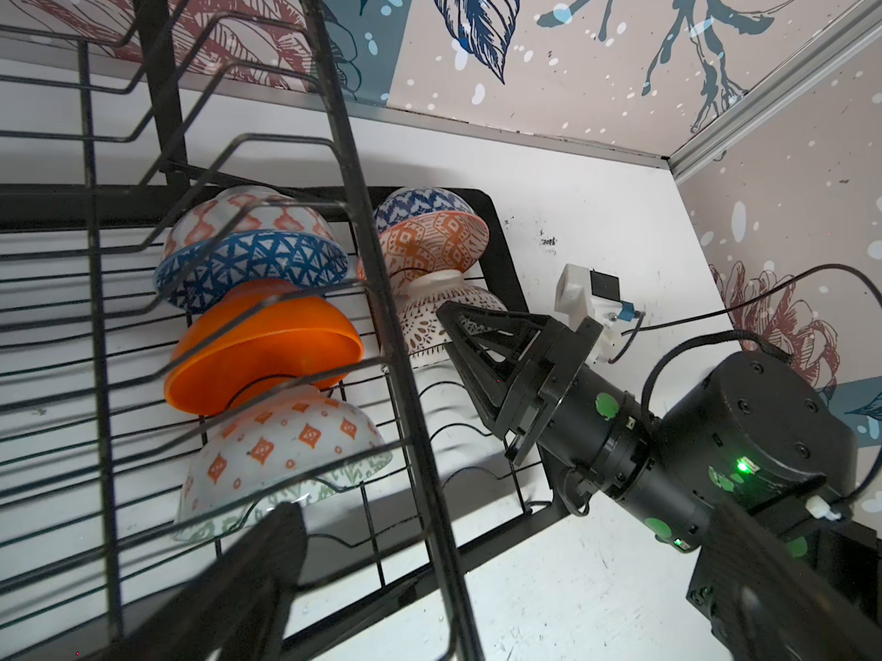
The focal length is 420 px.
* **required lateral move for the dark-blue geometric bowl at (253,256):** Left
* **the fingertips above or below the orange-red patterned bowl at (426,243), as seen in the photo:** Below
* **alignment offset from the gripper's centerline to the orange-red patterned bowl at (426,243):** 61 millimeters to the left and 42 millimeters down
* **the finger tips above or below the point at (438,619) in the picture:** Above
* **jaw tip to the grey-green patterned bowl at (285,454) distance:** 164 millimeters
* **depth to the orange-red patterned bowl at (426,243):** 351 millimeters
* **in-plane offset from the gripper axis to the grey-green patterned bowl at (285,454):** 109 millimeters to the left and 81 millimeters down
